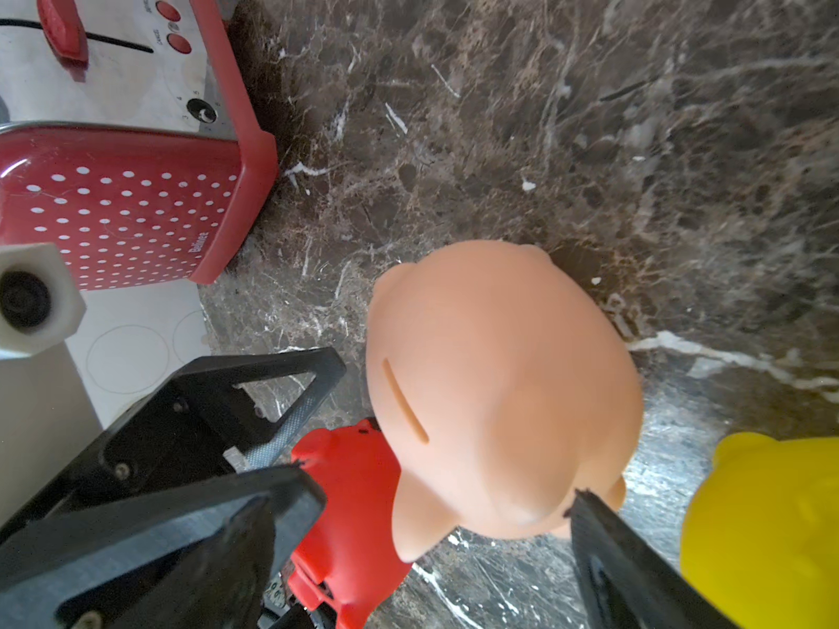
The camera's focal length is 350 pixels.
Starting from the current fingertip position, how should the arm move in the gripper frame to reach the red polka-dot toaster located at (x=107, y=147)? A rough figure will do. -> left 212 millimetres, up 75 millimetres, forward 191 millimetres
